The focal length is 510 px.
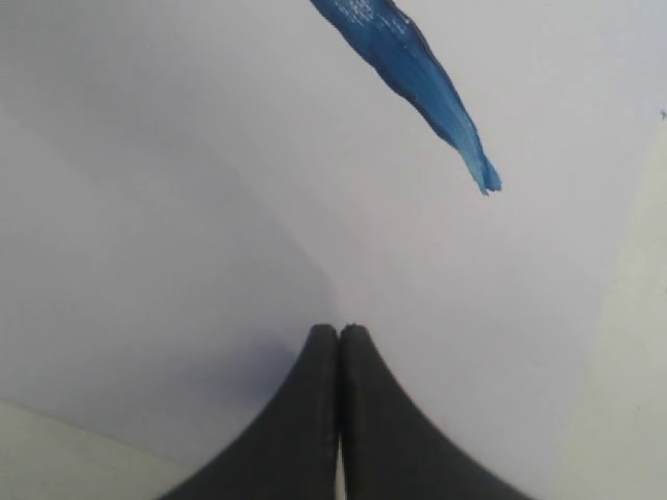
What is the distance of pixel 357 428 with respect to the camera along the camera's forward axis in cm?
7.6

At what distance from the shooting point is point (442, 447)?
2.82 inches

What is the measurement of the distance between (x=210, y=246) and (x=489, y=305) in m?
0.085

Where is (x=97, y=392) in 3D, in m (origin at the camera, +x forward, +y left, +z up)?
(0.110, 0.050, -0.035)

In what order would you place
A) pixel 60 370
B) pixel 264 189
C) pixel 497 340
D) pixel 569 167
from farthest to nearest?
pixel 569 167 > pixel 497 340 > pixel 264 189 > pixel 60 370

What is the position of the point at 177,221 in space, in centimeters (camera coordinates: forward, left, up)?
(12.1, 3.6, 0.1)

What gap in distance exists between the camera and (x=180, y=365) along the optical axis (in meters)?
0.118

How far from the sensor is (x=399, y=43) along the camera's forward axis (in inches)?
5.99

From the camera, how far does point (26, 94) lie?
0.111 metres

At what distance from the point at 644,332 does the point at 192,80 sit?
16.9 centimetres

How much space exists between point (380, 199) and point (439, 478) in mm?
90

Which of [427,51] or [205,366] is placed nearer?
[205,366]

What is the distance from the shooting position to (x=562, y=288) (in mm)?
168

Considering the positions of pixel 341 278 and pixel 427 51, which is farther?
pixel 427 51

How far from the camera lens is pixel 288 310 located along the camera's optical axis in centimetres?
12.9

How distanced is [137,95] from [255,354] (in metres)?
0.067

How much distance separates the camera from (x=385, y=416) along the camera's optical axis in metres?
0.079

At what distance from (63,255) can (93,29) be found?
5.2 cm

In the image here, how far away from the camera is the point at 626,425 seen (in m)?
0.172

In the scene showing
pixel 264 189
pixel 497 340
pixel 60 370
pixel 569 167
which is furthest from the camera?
pixel 569 167

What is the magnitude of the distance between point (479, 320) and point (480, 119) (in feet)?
0.205

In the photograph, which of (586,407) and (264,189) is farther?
(586,407)

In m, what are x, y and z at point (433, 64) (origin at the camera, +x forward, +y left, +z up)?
(0.157, -0.031, 0.050)
